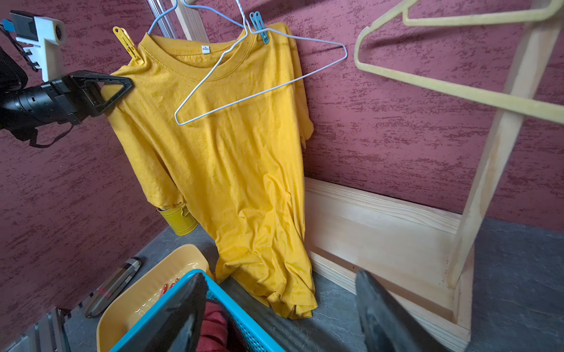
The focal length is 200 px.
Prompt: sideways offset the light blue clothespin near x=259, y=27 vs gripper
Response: Something like 4.2 cm to the left.

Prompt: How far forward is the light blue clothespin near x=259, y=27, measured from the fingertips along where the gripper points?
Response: 40.8 cm in the pointing direction.

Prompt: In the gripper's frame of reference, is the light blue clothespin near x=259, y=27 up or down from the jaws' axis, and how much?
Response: 15.3 cm up.

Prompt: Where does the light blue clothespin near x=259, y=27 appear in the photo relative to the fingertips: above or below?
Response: The light blue clothespin near x=259, y=27 appears above the fingertips in the photo.

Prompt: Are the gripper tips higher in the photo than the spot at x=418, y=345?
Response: Yes.

